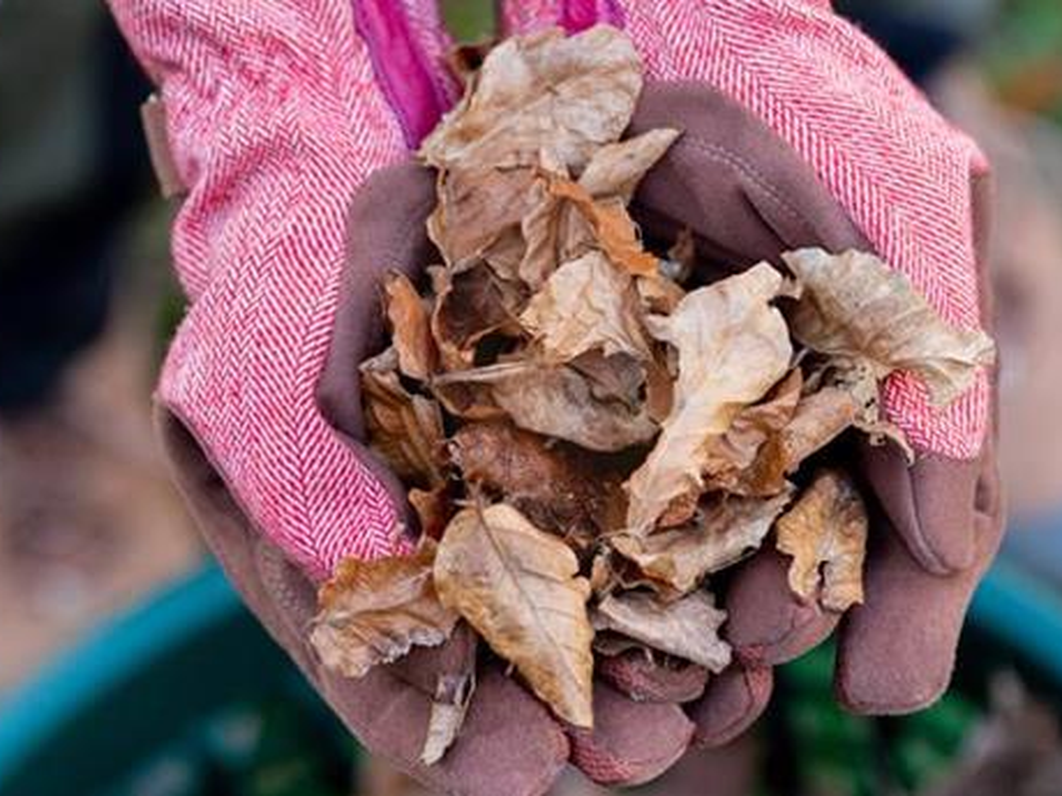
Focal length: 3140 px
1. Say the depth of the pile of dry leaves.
About 29 inches.
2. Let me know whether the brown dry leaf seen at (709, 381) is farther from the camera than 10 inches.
Yep.
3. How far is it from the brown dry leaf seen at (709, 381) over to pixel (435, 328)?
About 3 inches.
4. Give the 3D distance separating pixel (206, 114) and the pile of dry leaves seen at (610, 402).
About 5 inches.
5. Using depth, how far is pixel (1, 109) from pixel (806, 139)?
About 17 inches.
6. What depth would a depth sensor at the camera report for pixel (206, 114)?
About 31 inches.
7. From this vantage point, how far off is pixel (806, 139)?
About 30 inches.
